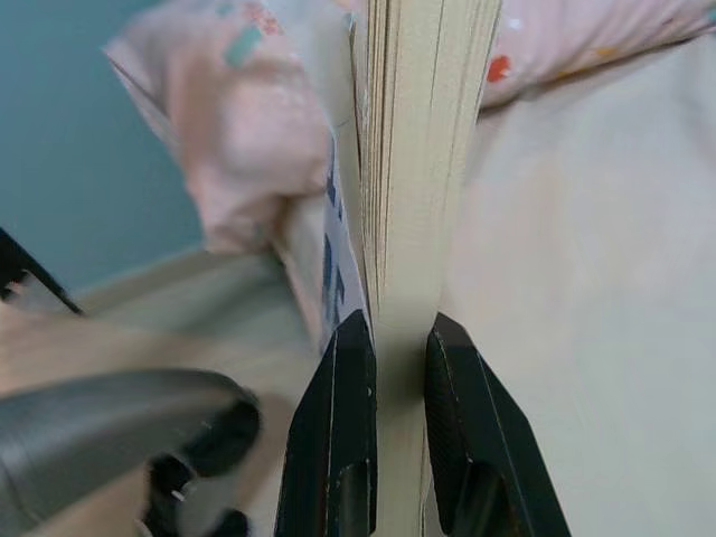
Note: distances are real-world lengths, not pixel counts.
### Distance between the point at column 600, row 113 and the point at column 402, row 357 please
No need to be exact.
0.42 m

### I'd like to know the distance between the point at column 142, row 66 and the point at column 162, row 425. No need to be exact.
0.43 m

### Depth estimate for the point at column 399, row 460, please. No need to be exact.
0.10 m

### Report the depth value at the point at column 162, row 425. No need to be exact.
0.39 m

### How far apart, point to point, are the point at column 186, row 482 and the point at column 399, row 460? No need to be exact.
0.45 m

